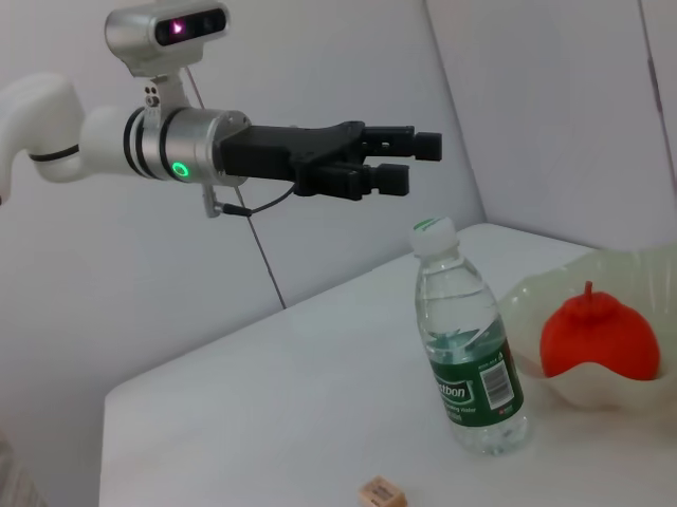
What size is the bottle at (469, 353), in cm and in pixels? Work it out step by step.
Real span ≈ 18.0 cm
Edge pixels: (427, 219), (500, 452)
Apparent span = √((500 - 427)² + (452 - 219)²) = 244 px
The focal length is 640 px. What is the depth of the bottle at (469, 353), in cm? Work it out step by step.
Depth = focal length × real span / apparent span = 640 × 18.0 / 244 = 47.2 cm
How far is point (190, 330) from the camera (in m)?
0.90
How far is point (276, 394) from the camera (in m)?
0.68
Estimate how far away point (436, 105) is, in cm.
94.9
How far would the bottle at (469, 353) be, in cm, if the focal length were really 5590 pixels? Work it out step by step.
Depth = focal length × real span / apparent span = 5590 × 18.0 / 244 = 412.4 cm
